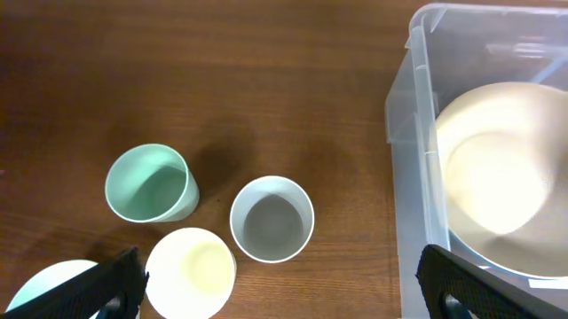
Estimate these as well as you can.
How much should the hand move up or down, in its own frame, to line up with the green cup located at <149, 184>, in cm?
The up/down offset of the green cup located at <149, 184> from the tool axis, in the tool frame, is 10.1 centimetres down.
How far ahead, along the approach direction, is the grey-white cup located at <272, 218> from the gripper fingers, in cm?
Estimated 20.5 centimetres.
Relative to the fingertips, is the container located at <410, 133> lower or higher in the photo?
The container located at <410, 133> is higher in the photo.
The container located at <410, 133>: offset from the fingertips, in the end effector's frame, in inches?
Using the gripper's own axes, the move from the fingertips to the container located at <410, 133> is 4.7 inches right, 1.0 inches down and 7.3 inches forward.
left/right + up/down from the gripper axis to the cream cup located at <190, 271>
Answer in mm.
Aligning the claw with the cream cup located at <190, 271> in the end effector's frame takes 103 millimetres left and 177 millimetres down.
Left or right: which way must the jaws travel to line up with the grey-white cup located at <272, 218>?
Left, judging by the image.
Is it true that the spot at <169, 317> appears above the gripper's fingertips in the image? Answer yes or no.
No.
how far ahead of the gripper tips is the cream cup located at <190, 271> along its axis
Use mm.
158 millimetres or so.
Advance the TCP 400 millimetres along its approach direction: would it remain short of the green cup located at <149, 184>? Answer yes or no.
no
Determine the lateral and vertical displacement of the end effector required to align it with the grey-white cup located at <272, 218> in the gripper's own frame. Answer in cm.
The gripper should go 1.4 centimetres left and 13.9 centimetres down.
